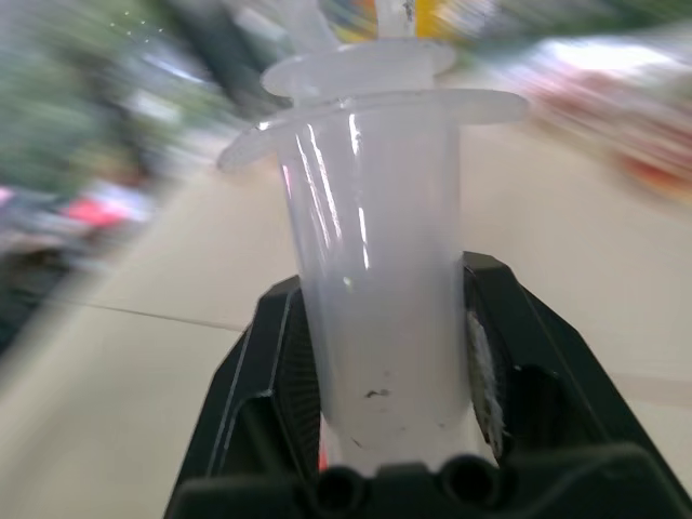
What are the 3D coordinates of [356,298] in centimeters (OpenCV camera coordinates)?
(0.3, 0.7, 7.7)

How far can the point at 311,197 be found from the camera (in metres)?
0.076

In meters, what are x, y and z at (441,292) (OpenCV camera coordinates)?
(0.018, 0.006, 0.078)

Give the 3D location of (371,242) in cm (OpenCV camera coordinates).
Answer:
(0.5, -0.3, 7.4)

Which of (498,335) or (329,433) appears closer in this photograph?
(498,335)

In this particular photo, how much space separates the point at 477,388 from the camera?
0.258ft

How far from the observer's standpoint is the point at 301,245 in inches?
3.15

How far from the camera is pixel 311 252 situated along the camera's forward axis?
78 millimetres

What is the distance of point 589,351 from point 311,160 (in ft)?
0.176

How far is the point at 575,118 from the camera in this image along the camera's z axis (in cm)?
39.1

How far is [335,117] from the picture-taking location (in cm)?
7.1

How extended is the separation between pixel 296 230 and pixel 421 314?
28mm

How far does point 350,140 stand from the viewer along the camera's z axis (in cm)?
7.1

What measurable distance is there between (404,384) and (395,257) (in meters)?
0.024

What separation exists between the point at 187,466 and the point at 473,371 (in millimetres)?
52

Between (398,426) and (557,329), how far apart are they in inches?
1.40

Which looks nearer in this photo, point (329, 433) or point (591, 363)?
point (591, 363)

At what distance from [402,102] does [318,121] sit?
0.047 ft

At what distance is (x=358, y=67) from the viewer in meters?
0.075

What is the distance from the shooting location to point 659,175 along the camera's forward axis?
316 millimetres
